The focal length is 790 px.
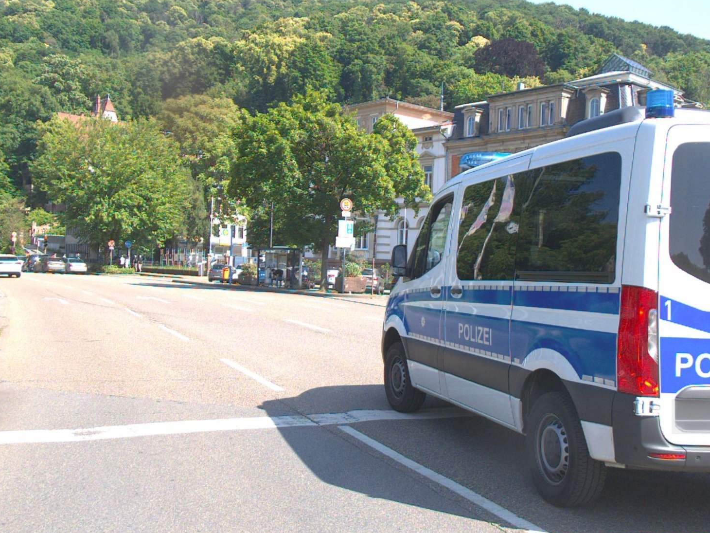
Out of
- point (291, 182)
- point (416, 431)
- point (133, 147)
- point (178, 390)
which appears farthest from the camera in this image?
point (133, 147)

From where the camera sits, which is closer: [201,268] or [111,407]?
[111,407]

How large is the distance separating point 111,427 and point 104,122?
70.9 meters

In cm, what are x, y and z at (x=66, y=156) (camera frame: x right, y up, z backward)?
(-2774, 1011, -7443)

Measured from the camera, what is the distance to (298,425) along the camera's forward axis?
756 cm

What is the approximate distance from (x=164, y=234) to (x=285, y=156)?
41.5 meters

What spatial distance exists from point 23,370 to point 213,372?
8.48ft

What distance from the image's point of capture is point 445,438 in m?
6.97

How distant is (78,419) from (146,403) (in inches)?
37.6

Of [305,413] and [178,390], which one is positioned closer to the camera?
[305,413]

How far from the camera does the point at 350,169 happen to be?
38.2 meters

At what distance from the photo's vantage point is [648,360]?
171 inches

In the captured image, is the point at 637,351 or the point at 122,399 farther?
the point at 122,399

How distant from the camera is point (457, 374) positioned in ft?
22.4

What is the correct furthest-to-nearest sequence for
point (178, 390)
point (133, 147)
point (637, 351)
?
point (133, 147), point (178, 390), point (637, 351)

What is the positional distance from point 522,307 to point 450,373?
1.40 meters

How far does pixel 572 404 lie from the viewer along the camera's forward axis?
498cm

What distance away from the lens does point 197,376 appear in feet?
33.9

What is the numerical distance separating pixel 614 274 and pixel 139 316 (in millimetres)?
17189

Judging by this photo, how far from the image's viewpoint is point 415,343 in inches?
304

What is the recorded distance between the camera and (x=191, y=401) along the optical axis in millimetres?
8638

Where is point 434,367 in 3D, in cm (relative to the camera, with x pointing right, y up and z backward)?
(72, -88, -725)

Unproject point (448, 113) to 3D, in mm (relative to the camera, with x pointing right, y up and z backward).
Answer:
(8169, 12789, -69321)
